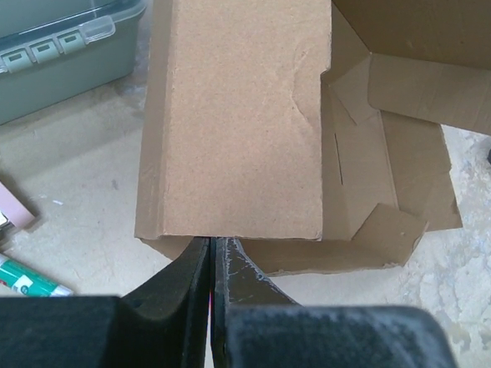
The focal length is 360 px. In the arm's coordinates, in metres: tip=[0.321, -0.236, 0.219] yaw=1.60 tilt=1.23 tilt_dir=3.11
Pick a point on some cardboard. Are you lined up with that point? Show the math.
Cardboard: at (232, 152)
Spot straight below the gripper: (218, 229)
Error right in the image ≈ 0.000 m
Error up in the image ≈ 0.018 m
Image right, in the arm's axes = (cos(yaw), sin(yaw)) = (cos(1.60), sin(1.60)) = (-0.029, 1.000)
Image up, in the arm's axes = (-sin(yaw), cos(yaw)) = (-1.000, -0.029)
Move = error right · image right + error up · image up = 0.000 · (-0.029, 1.000) + 0.018 · (-1.000, -0.029) = (-0.018, -0.001) m
New position = tip + move = (0.321, -0.236) + (-0.018, -0.001) = (0.303, -0.237) m
Distance to move = √((-0.018)² + (-0.001)²) = 0.018 m
Lined up (within 0.02 m)? 0.018 < 0.02, so yes
